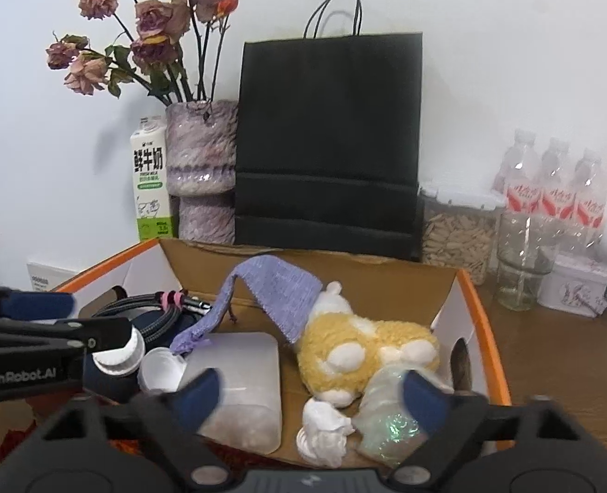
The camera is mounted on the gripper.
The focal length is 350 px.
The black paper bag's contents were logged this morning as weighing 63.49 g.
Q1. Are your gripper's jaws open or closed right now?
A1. Open

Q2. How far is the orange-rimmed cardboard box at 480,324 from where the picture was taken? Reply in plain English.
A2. The orange-rimmed cardboard box at 480,324 has a depth from the camera of 203 millimeters.

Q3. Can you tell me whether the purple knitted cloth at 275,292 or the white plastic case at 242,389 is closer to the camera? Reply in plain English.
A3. Checking the purple knitted cloth at 275,292 against the white plastic case at 242,389, the one with less depth is the white plastic case.

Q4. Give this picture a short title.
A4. Box of household odds and ends

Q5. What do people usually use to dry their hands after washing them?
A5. A towel

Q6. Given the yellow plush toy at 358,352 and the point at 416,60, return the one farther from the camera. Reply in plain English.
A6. Between the yellow plush toy at 358,352 and the point at 416,60, the object deeper in the scene is the point at 416,60.

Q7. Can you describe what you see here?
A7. An open cardboard box on a table holds a plush toy, a purple cloth, a cable and some plastic items, with a black paper bag, a vase of dried flowers and clear bottles behind it.

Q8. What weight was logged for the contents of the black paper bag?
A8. 63.49 g

